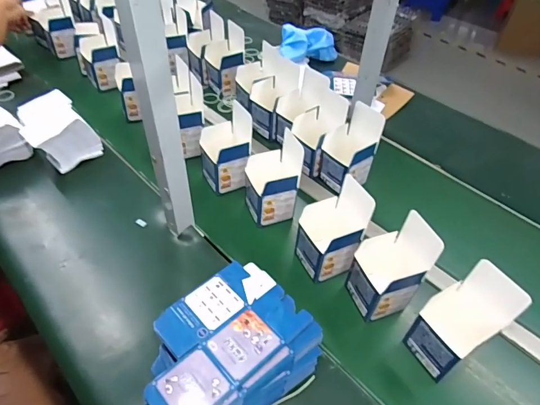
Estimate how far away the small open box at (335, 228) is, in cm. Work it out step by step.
Opposite edges: (298, 259), (374, 200)
Physical span: about 17.1 cm
Span in pixels = sqrt((374 - 298)^2 + (259 - 200)^2) = 96 px
Focal length: about 390 px
Depth = focal length * physical span / span in pixels = 390 * 17.1 / 96 = 69.5 cm
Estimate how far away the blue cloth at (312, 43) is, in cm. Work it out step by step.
Opposite edges: (279, 46), (337, 53)
Physical span: about 18.0 cm
Span in pixels = sqrt((337 - 279)^2 + (53 - 46)^2) = 58 px
Depth = focal length * physical span / span in pixels = 390 * 18.0 / 58 = 121.0 cm
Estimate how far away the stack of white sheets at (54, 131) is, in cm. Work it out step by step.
Opposite edges: (30, 100), (80, 163)
Physical span: about 18.6 cm
Span in pixels = sqrt((80 - 30)^2 + (163 - 100)^2) = 80 px
Depth = focal length * physical span / span in pixels = 390 * 18.6 / 80 = 90.7 cm
